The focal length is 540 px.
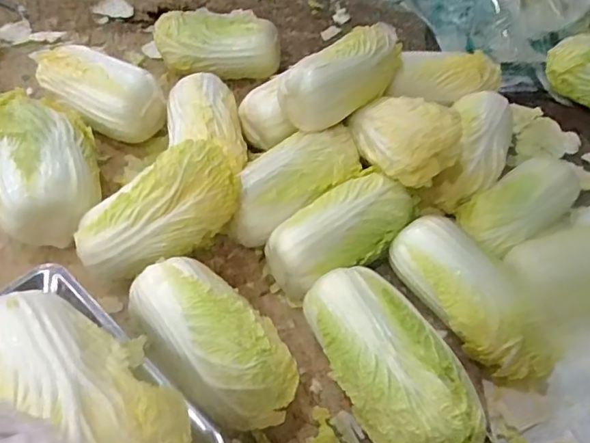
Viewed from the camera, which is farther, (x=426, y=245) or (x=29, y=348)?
(x=426, y=245)

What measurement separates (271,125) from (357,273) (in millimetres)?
249

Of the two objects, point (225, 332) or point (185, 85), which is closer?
point (225, 332)

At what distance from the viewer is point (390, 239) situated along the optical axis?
0.585 m

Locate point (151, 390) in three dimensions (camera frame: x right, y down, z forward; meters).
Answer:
(-0.094, 0.111, 0.354)

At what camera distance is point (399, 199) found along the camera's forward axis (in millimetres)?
596

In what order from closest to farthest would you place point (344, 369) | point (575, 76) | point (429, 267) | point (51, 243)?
point (344, 369) → point (429, 267) → point (51, 243) → point (575, 76)

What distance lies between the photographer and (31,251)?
0.627 m

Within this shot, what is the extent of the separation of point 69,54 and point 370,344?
0.552m

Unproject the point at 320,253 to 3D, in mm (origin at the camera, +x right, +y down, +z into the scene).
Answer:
(26, 32, 537)

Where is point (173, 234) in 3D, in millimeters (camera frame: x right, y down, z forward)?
(-122, 13, 540)

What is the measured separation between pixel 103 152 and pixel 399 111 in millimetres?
394

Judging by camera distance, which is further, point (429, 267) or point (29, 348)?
point (429, 267)

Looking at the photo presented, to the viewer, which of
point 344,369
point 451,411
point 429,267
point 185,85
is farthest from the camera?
point 185,85

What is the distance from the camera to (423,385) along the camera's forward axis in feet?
1.492

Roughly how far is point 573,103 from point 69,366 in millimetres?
828

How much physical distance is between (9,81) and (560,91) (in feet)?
2.813

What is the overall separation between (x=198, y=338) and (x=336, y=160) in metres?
0.254

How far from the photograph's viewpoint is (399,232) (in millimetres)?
590

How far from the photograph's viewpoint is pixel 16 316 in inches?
14.26

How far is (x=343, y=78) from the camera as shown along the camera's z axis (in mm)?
635

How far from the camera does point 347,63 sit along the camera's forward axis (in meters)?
0.631

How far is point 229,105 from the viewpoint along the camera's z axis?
2.267ft
